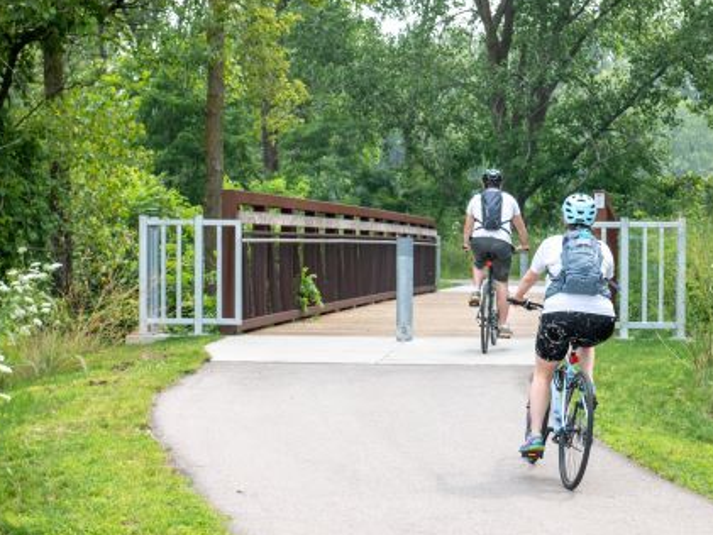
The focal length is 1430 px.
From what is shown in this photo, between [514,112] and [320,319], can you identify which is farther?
[514,112]

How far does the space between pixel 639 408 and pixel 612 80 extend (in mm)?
30181

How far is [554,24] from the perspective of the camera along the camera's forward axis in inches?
1510

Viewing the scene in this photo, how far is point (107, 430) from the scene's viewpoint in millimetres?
8859

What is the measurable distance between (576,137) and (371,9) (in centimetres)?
709

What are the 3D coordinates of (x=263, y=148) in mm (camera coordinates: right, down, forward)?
(-2899, -3717, 44508)

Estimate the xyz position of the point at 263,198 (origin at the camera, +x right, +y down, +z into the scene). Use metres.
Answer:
(-1.01, -0.74, 15.45)

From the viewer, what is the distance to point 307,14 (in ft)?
135

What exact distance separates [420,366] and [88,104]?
5.54m

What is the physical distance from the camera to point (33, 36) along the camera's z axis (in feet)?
49.2

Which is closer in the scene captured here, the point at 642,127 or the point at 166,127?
the point at 166,127

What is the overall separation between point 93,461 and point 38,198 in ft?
24.8

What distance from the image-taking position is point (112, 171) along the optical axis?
16680 millimetres

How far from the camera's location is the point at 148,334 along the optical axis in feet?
47.7

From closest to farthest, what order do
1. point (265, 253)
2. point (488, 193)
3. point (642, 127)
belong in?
point (488, 193) → point (265, 253) → point (642, 127)

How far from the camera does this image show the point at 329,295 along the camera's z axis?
19.7 metres

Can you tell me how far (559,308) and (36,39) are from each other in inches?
366

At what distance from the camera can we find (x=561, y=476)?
760 centimetres

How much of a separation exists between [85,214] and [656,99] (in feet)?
81.0

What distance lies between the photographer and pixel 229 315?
14879 mm

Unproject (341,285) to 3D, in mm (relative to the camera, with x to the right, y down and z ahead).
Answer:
(-219, 255, 20521)

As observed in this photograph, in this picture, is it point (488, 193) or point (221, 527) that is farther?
point (488, 193)

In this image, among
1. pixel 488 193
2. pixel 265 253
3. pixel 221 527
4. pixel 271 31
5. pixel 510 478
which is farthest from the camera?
pixel 271 31
